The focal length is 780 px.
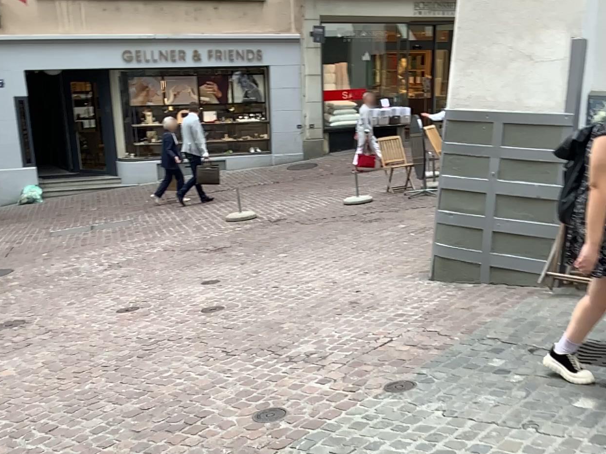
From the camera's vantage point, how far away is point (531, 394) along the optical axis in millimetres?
3829

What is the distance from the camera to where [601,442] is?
10.5ft

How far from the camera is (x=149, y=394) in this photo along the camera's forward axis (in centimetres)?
458

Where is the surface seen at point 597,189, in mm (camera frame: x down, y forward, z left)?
(-162, 3272, -1247)

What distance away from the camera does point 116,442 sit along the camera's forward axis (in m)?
3.93

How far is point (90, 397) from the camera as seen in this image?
4.65 m

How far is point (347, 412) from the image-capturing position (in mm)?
3900

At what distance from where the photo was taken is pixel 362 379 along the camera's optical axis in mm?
4355

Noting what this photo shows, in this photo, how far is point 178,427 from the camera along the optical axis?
401 centimetres

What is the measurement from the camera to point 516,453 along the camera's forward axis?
3193 millimetres
